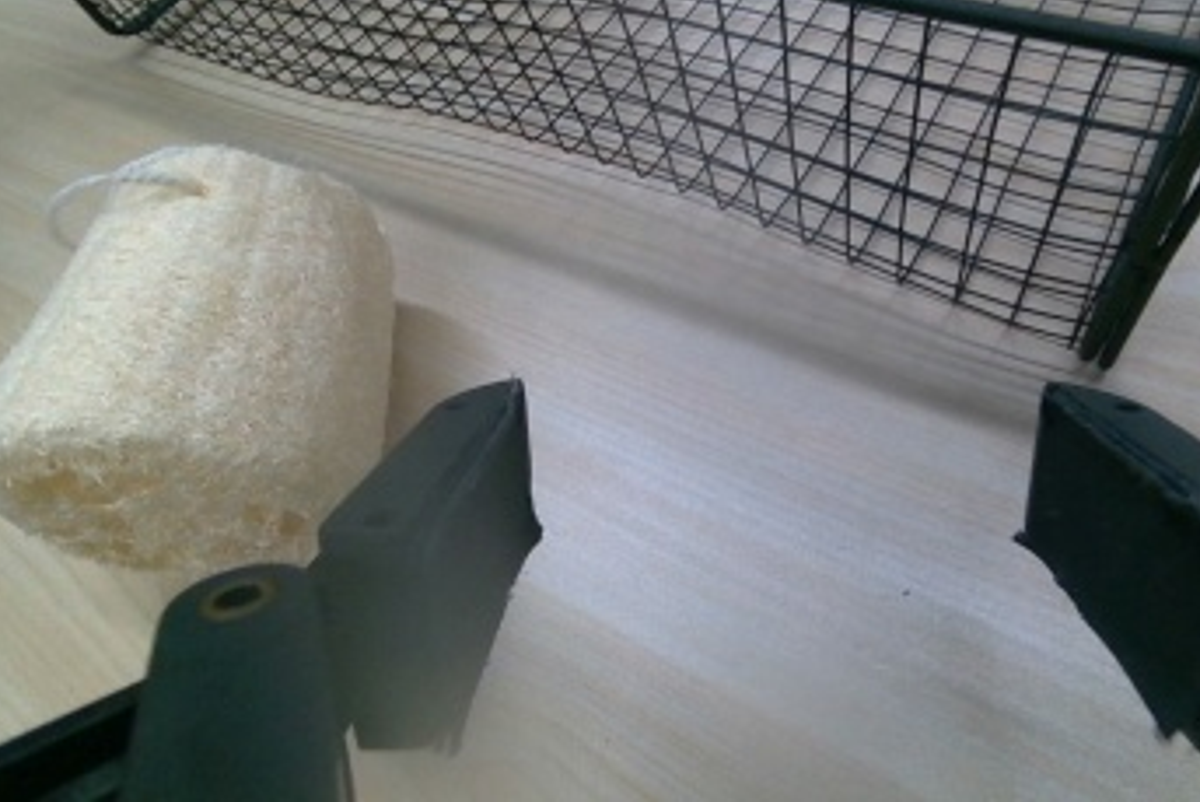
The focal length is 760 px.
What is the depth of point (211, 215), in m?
0.149
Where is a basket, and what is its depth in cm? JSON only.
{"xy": [1026, 148], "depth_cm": 19.4}
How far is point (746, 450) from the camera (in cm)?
16.6
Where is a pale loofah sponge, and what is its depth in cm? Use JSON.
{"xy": [180, 408], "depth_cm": 12.3}
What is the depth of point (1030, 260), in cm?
17.9
